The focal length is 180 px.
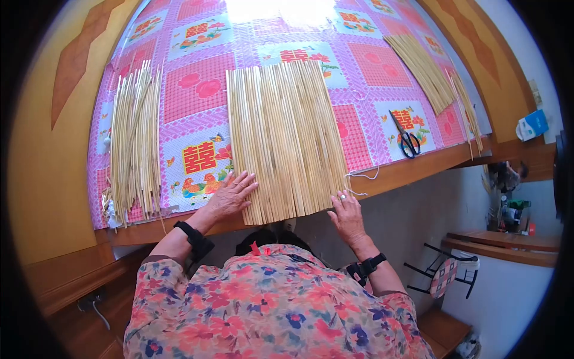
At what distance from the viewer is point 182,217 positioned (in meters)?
0.51

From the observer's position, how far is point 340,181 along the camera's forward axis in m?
0.55

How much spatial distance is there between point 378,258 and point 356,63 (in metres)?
0.70

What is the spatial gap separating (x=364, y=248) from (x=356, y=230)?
0.05 m

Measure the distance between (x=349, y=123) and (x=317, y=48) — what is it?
1.120ft

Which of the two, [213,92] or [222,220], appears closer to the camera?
[222,220]

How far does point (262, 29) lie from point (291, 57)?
0.21 m

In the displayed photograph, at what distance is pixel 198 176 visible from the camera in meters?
0.53

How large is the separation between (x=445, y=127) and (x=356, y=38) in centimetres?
62.1

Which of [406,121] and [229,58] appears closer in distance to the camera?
[229,58]

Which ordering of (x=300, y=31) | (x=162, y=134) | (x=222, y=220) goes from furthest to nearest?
(x=300, y=31)
(x=162, y=134)
(x=222, y=220)

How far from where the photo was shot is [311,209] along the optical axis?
534mm

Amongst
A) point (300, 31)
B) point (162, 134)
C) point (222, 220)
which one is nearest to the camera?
point (222, 220)

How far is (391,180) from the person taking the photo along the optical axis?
0.57 m

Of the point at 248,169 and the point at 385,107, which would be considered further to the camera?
the point at 385,107

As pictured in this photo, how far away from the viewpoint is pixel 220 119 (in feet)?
1.77

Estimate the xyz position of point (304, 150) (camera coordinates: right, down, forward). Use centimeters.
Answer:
(5.1, -8.1, 54.4)

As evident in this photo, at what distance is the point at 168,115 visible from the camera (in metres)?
0.52

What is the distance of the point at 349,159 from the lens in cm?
57.1

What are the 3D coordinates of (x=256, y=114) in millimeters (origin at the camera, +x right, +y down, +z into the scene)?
(-95, -194, 539)

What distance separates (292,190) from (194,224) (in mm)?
285

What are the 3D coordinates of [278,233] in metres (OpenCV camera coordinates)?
(-0.059, 0.364, 1.178)

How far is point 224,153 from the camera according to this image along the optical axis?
1.761 feet
